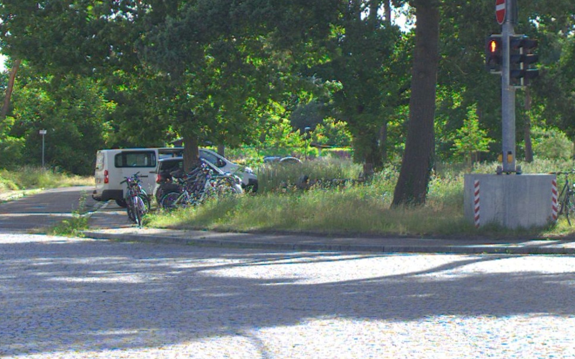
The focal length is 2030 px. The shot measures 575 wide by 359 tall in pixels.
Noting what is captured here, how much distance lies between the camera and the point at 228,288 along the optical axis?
916 inches

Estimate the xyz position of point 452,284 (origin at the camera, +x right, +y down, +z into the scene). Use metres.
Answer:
(1.91, 1.21, 23.52)

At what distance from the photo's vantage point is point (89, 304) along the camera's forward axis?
20372mm

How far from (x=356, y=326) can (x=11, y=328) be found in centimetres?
299

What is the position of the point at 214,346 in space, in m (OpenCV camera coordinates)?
(-0.57, 1.30, 15.91)

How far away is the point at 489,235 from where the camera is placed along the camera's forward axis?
34603 mm

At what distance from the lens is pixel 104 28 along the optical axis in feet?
178

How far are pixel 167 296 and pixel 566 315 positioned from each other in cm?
449

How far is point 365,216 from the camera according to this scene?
37739 mm

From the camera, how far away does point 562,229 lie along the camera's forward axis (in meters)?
34.6

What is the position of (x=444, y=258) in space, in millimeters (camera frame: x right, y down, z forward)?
(2185, 1096, 28310)

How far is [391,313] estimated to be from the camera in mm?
19395

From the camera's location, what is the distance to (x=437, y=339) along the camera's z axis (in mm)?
16762

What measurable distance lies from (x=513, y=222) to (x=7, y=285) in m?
13.5

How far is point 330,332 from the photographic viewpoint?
17.4 meters

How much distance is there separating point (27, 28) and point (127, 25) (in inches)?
104

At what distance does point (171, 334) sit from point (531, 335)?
3051 millimetres
